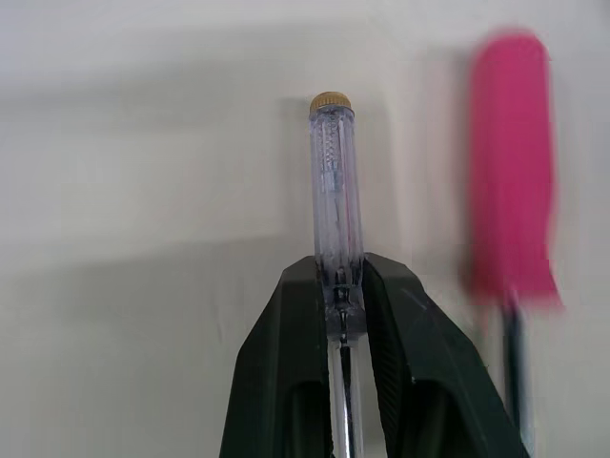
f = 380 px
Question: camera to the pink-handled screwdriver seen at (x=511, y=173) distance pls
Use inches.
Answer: 3.9 in.

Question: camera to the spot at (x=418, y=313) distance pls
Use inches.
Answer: 2.7 in.

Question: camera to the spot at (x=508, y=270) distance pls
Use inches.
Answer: 3.7 in.

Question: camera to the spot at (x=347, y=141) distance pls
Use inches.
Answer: 3.9 in.

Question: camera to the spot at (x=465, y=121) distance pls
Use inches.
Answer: 4.4 in.

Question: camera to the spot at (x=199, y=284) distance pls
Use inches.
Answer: 4.1 in.

